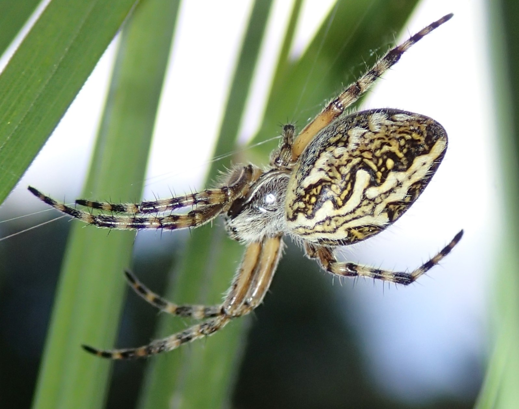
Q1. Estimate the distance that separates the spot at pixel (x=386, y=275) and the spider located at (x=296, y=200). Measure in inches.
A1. 0.3 in.

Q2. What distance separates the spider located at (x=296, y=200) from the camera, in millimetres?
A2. 37 mm.

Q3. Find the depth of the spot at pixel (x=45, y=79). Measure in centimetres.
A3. 2.4 cm.

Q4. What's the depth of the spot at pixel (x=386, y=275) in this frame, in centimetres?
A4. 4.0 cm.

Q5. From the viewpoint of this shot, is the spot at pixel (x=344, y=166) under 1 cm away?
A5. No.

